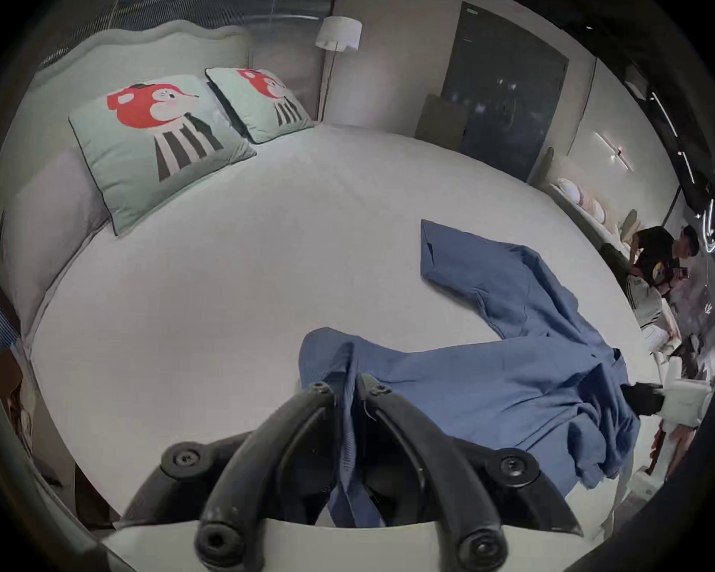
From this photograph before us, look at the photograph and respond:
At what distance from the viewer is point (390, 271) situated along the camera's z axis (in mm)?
259

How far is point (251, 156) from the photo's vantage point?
1.589 ft

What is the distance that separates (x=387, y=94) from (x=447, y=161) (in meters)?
1.910

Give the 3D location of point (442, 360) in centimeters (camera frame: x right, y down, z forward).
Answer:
(7.3, 6.4, 17.3)

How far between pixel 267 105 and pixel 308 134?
0.207 meters

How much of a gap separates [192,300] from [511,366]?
0.335 metres

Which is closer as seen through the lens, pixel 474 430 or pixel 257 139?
pixel 474 430

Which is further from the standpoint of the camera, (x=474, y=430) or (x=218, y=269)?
(x=218, y=269)

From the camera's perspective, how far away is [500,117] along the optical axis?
5.510 ft

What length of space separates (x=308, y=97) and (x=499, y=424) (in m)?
2.585

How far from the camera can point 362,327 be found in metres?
0.204

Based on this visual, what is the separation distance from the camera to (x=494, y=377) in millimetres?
166

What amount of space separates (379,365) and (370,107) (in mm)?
2720

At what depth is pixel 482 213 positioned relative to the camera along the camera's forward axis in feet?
1.423

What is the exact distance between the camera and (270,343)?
17.9cm

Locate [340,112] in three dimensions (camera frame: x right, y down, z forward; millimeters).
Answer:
(-186, -1994, 2004)

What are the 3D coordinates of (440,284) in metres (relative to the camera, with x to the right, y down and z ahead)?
(0.101, -0.002, 0.253)

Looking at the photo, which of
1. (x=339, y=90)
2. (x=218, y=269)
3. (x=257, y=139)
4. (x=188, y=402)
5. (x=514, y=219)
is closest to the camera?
(x=188, y=402)

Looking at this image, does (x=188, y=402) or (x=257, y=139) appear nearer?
(x=188, y=402)

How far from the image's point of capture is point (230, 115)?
54.2 cm

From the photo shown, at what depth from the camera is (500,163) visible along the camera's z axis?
6.891 ft

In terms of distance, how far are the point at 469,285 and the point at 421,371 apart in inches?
5.26

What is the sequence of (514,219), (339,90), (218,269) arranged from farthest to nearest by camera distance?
(339,90) → (514,219) → (218,269)
